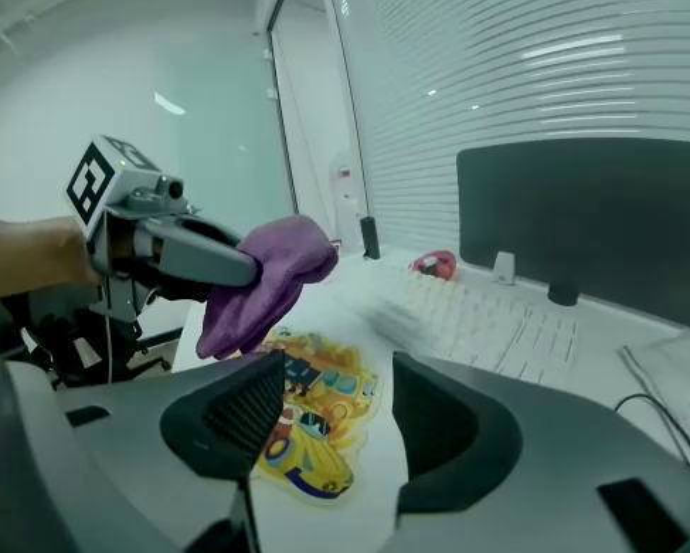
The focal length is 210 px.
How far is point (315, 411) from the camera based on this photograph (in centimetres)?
20.4

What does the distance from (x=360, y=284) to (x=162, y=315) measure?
1.795 metres

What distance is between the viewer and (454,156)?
1.355ft

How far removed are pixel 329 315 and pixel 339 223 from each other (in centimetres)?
180.5

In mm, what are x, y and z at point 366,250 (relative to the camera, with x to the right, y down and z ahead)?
(60, -72, 593)

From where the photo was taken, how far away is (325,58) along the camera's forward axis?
123.5cm

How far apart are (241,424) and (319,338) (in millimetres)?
250

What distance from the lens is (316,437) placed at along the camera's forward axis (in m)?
0.177

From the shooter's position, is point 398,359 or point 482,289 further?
point 482,289

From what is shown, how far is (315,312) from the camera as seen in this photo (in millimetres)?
384

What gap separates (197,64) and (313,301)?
184.8cm

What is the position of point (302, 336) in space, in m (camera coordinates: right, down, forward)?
(-0.064, 0.093, 0.322)

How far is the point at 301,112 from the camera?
145.3 centimetres

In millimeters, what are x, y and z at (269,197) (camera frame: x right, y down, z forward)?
(-554, -575, 1442)

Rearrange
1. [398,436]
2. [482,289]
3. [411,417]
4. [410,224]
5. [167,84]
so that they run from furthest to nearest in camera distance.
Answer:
[167,84] → [410,224] → [482,289] → [398,436] → [411,417]

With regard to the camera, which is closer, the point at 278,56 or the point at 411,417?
the point at 411,417

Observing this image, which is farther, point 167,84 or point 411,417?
point 167,84

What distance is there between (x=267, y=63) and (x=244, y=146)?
693 mm

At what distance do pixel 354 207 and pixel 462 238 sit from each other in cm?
154.7

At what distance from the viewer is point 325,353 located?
284 mm

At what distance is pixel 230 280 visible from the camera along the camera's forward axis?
148mm

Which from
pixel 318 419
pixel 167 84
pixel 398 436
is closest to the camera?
pixel 398 436

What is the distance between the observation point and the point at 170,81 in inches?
32.58
